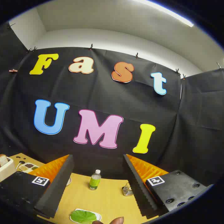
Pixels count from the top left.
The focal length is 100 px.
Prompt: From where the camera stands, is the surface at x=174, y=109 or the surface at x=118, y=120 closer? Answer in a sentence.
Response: The closer one is the surface at x=118, y=120.

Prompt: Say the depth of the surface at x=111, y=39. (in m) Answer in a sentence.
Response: It's 1.026 m away.

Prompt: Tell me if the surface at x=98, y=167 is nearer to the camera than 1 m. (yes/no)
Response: yes

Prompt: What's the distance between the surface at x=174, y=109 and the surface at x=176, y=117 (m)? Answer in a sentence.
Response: I'd say 0.102 m.

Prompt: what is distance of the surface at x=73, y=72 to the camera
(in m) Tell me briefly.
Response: Roughly 0.829 m.

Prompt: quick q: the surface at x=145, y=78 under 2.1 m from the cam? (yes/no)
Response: yes

